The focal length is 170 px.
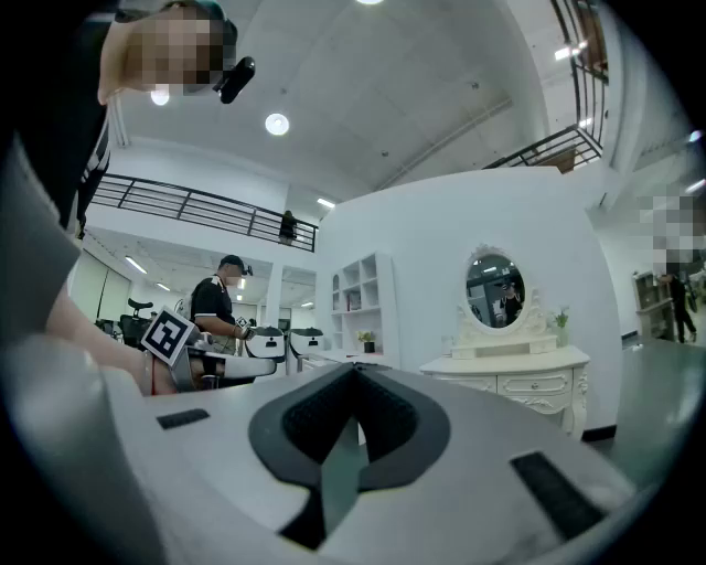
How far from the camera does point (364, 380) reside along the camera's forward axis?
0.091 m

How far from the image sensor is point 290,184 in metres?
4.317

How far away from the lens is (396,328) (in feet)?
5.625

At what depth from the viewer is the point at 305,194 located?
4755mm

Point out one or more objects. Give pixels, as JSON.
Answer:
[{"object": "dressing table", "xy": [519, 376]}]

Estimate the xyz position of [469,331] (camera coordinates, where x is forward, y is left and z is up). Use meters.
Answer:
(1.124, -0.906, -0.420)

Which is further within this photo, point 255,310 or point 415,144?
point 255,310

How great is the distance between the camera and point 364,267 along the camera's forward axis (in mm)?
2025

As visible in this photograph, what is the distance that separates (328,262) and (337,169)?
3.416 meters

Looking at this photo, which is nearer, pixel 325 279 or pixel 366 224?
pixel 366 224

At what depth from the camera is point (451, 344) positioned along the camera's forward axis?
3.939 ft

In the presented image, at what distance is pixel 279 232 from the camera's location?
3.508 meters

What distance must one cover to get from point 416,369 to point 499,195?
1.780m

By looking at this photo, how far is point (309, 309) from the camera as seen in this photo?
6053 millimetres

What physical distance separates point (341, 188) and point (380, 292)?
4.477 metres

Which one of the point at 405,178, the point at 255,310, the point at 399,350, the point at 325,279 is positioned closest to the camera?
the point at 399,350

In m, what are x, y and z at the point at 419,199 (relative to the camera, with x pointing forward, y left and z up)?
(1.776, -0.770, 0.934)

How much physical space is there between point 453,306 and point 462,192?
3.642 ft
